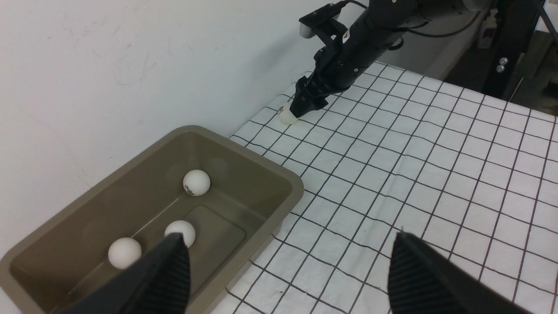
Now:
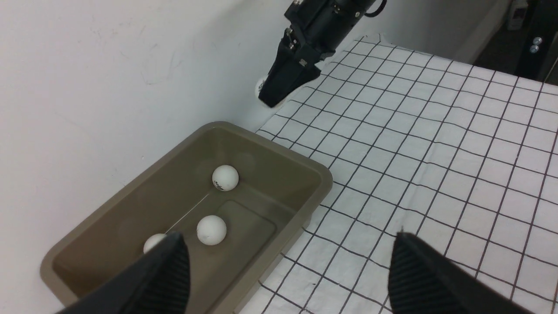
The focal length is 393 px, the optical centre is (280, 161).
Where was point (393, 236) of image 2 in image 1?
[361, 246]
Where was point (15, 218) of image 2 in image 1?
out of view
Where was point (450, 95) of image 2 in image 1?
[420, 109]
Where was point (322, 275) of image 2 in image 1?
[290, 283]
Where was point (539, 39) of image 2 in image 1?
[505, 59]
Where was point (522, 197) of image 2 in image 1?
[484, 211]
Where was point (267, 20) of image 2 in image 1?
[245, 26]
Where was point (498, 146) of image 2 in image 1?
[464, 161]
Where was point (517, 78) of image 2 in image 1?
[483, 96]
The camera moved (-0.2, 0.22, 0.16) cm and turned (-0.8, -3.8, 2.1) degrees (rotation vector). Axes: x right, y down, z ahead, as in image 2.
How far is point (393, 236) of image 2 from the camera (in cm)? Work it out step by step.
In image 1: (361, 246)
Lens distortion: small
Without the rotation = (361, 246) rotated by (0.8, 3.8, -2.1) degrees = (391, 238)
Parallax in x = 391 - 393 = -2 px, too small to triangulate
Depth ~ 52.9 cm
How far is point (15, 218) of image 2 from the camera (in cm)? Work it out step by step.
In image 1: out of view, so can't triangulate
Depth ~ 41.3 cm
